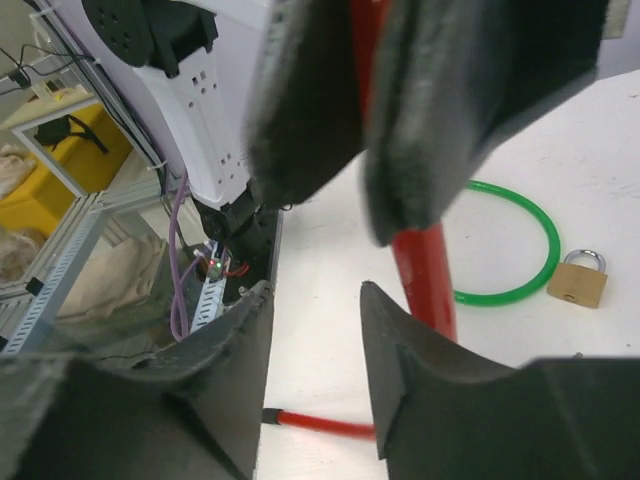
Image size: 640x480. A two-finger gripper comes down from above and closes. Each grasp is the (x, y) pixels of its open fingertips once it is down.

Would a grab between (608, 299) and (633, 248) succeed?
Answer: No

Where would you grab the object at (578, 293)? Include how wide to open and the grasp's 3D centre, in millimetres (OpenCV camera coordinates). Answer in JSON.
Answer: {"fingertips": [[541, 277], [614, 298]], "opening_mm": 69, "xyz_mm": [275, 48, 417]}

